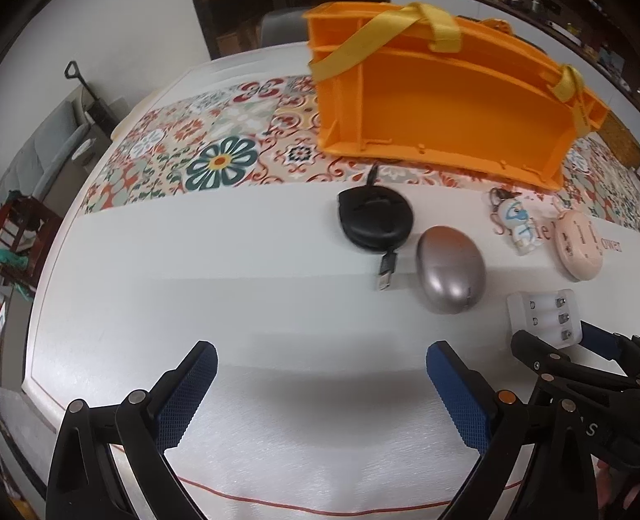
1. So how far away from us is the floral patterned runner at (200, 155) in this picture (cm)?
Its depth is about 27.3 cm.
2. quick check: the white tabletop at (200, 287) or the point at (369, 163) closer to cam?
the white tabletop at (200, 287)
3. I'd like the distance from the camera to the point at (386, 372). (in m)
About 0.147 m.
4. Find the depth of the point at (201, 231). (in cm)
About 21.4 cm from the camera.
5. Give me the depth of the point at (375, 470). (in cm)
Around 11.6 cm.
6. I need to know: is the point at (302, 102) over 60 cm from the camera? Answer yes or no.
no
